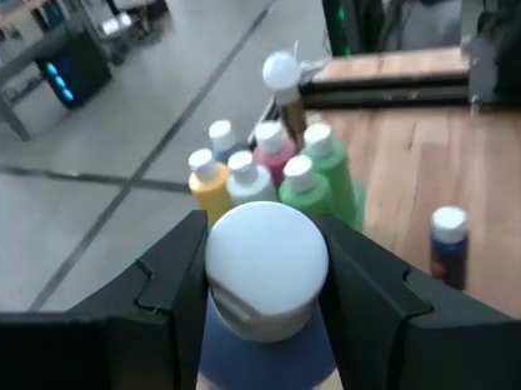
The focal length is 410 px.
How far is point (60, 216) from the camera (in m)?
2.32
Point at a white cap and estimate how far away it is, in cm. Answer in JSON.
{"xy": [267, 266], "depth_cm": 8.6}
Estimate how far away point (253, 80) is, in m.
2.81
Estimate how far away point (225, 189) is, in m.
0.44
